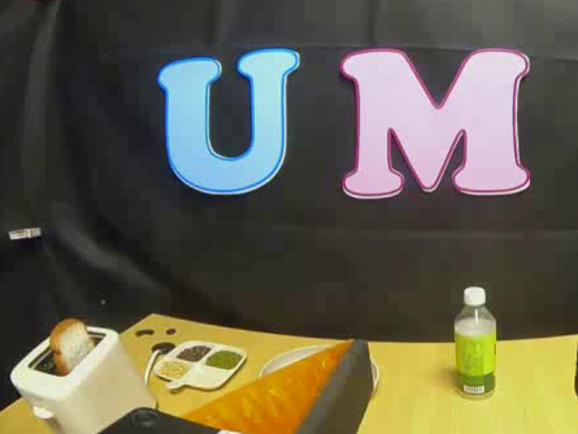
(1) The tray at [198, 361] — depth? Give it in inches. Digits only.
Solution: 30.2
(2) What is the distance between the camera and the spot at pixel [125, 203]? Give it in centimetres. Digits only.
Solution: 102.4
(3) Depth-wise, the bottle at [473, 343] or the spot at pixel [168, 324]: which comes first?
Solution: bottle at [473, 343]
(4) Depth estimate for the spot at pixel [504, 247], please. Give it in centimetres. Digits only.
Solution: 74.8
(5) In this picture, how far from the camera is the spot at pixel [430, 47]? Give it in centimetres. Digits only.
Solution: 71.9
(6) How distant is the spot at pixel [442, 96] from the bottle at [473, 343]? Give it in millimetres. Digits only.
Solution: 510
